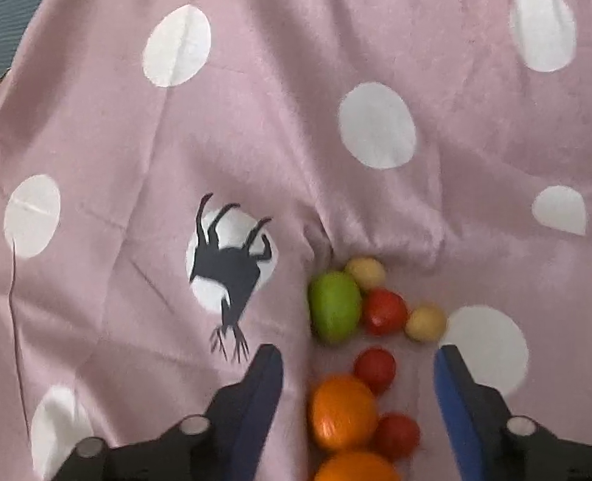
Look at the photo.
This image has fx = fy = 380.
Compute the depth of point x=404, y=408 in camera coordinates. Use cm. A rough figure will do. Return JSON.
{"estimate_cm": 20}

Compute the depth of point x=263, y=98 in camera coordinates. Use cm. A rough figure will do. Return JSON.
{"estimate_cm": 25}

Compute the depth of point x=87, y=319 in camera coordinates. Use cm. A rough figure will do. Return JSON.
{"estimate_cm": 24}

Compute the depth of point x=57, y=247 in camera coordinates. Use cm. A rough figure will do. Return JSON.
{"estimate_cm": 26}

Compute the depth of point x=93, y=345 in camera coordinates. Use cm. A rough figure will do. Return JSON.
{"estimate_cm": 23}

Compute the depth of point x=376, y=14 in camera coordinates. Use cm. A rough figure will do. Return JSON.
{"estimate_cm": 24}

